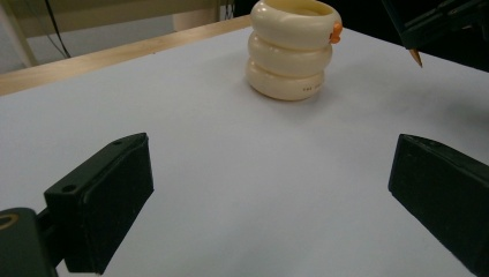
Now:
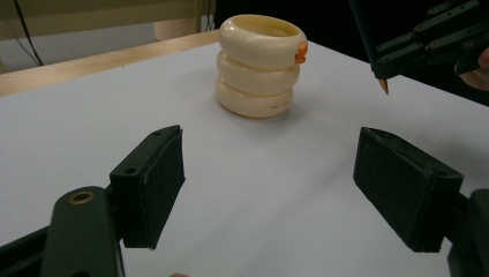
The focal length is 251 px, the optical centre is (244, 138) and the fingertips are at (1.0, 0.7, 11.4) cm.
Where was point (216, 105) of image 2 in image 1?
[246, 88]
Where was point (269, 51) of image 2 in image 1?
[303, 30]
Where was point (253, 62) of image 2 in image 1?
[286, 43]
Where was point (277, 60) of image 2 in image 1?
[310, 40]
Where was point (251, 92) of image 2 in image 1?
[283, 74]
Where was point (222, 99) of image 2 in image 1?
[252, 82]
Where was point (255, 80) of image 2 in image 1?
[287, 61]
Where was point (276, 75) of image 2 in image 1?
[308, 56]
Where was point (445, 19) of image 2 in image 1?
out of view
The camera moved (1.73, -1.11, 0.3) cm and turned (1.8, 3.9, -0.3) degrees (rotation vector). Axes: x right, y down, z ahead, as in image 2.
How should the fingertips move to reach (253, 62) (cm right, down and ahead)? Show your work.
Match in image 1: (286, 43)
Lens distortion: small
Without the rotation = (286, 43) rotated by (-1.8, -3.9, 0.3) degrees = (269, 53)
Parallax in x = 269 - 253 = 16 px
Pixels from centre = 269 - 244 = 25 px
Depth = (focal length · move right - pixels from centre · move ahead) / parallax = (251 · 1.73 - 25 · 0.3) / 16 = (434.23 - 7.5) / 16 = 426.73 / 16 = 26.7 cm
Right of the camera = (x - centre x) · depth / focal length = (253 - 244) · 26.7 / 251 = 1.0 cm
Down from the camera = (y - centre y) · depth / focal length = (62 - 138) · 26.7 / 251 = -8.1 cm
Offset = (right, down, depth) - fingertips = (1.0, -8.1, 26.7) - (1.0, 0.7, 11.4) = (0.0, -8.8, 15.3) cm
Between the fingers? no
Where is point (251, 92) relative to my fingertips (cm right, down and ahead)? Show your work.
Match in image 1: (283, 74)
Lens distortion: small
Without the rotation = (283, 74) rotated by (-1.8, -3.9, 0.3) degrees = (266, 83)
Parallax in x = 266 - 251 = 15 px
Pixels from centre = 266 - 244 = 22 px
Depth = (focal length · move right - pixels from centre · move ahead) / parallax = (251 · 1.73 - 22 · 0.3) / 15 = (434.23 - 6.6) / 15 = 427.63 / 15 = 28.5 cm
Right of the camera = (x - centre x) · depth / focal length = (251 - 244) · 28.5 / 251 = 0.8 cm
Down from the camera = (y - centre y) · depth / focal length = (92 - 138) · 28.5 / 251 = -5.2 cm
Offset = (right, down, depth) - fingertips = (0.8, -5.2, 28.5) - (1.0, 0.7, 11.4) = (-0.2, -5.9, 17.1) cm
Between the fingers? no
